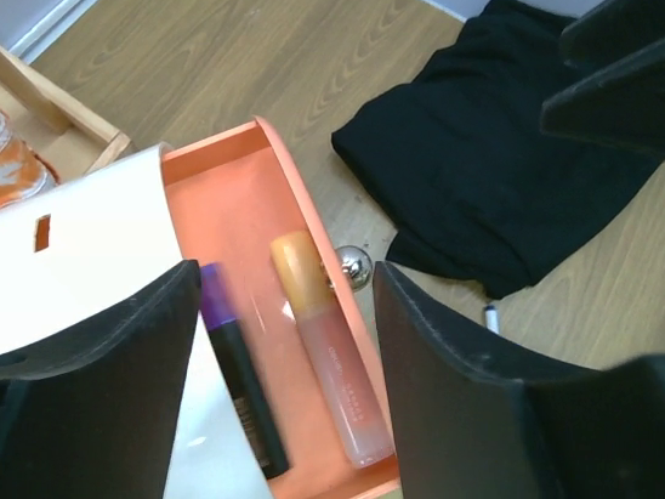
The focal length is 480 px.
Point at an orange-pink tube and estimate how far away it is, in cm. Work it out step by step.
Position in the image: (330, 347)
Edge pixels: (286, 235), (375, 461)
Apparent size = √((375 − 286)² + (461 − 235)²) = 243 px
Physical size ≈ 11.3 cm
Distance from the camera = focal length × physical size ÷ apparent size = 480 × 11.3 ÷ 243 = 22.3 cm
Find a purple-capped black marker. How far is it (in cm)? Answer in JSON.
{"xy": [237, 372], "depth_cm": 22.5}
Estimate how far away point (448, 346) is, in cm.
8.2
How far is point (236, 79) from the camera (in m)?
0.510
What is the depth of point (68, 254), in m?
0.193
